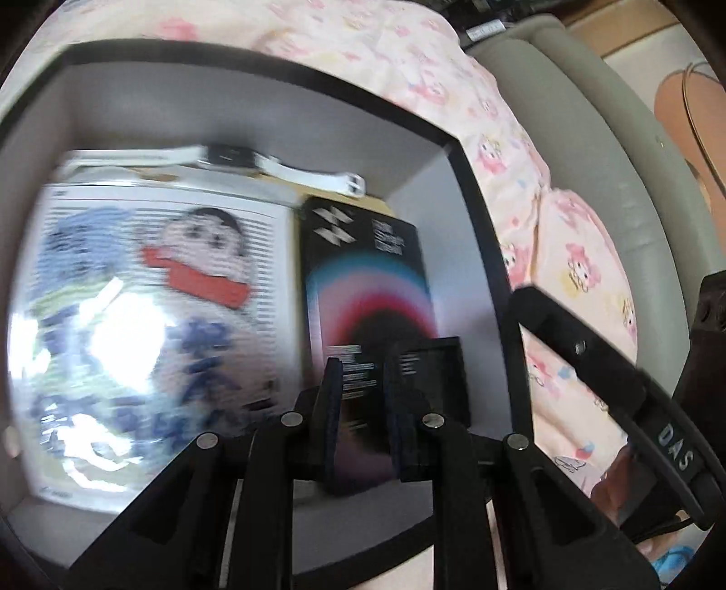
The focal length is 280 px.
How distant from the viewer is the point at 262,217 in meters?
0.15

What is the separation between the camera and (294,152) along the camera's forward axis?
0.18m

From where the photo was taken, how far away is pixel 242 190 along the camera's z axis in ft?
0.49

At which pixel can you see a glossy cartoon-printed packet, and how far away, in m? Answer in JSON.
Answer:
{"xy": [150, 295], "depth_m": 0.104}

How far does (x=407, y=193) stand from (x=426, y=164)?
32 mm

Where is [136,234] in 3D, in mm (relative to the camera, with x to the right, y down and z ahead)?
(-113, -31, 105)

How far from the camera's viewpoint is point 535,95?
61.2 centimetres

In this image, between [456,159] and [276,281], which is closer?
[276,281]

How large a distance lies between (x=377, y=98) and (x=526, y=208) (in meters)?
0.34

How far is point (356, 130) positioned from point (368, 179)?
6.0 cm

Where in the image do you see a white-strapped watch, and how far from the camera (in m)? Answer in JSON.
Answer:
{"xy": [227, 157], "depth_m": 0.159}

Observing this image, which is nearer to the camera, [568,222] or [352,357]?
[352,357]

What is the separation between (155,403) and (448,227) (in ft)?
0.69

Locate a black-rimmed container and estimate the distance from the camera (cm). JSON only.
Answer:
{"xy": [481, 236], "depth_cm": 17.0}

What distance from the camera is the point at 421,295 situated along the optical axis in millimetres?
205

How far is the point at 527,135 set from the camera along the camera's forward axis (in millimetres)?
592

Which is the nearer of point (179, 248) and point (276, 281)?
point (179, 248)

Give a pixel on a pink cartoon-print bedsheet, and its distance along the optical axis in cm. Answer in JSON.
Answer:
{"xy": [567, 254], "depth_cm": 33.2}

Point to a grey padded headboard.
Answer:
[590,114]

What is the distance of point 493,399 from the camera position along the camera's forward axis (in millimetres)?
154

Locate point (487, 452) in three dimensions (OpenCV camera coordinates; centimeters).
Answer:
(3.5, 4.4, 6.3)

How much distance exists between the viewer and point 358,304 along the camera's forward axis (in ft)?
0.56
